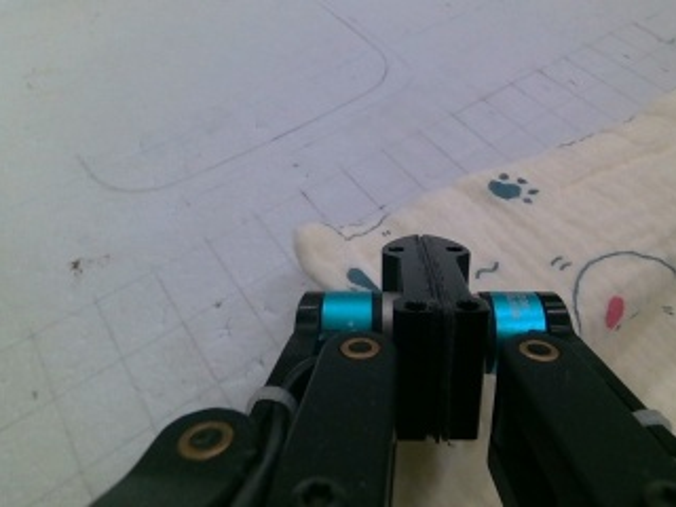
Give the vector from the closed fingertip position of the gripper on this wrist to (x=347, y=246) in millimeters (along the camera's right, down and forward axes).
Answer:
(-16, -10, 35)

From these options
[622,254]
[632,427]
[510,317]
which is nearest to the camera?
[632,427]

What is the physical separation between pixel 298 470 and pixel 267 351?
9.3 cm

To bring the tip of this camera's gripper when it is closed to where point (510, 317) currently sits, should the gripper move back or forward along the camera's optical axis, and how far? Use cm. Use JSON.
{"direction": "back", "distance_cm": 3.1}

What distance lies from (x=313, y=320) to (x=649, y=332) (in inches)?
4.71

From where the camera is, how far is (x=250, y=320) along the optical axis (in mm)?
148

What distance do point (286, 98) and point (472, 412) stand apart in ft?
0.555

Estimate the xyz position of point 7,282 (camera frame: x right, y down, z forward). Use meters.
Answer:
(-0.108, 0.009, 0.160)

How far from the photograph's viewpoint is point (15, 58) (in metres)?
0.231

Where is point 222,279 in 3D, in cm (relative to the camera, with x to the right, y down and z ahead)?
(-3.8, 0.9, 15.7)

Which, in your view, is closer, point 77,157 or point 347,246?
point 347,246

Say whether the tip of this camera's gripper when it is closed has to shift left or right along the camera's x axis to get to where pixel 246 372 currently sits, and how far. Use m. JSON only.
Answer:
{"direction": "left", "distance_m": 0.046}

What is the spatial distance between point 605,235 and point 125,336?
15.0 centimetres

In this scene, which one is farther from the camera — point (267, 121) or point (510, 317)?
point (267, 121)

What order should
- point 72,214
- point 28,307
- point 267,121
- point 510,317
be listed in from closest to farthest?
1. point 510,317
2. point 28,307
3. point 72,214
4. point 267,121

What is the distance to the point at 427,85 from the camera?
213mm

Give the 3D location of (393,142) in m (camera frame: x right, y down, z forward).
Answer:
(0.024, -0.047, 0.192)

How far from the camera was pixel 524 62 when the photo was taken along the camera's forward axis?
0.223 meters

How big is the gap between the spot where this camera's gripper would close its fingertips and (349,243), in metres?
0.041

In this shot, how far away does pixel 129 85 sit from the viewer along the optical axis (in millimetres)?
218

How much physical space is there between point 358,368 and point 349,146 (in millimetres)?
138

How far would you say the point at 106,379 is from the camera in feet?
0.457

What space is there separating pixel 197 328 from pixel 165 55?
15.1 cm

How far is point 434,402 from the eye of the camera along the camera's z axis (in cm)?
8.3

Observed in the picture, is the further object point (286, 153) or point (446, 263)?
point (286, 153)

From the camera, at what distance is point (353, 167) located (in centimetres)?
18.4

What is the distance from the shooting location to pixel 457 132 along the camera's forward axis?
0.195 m
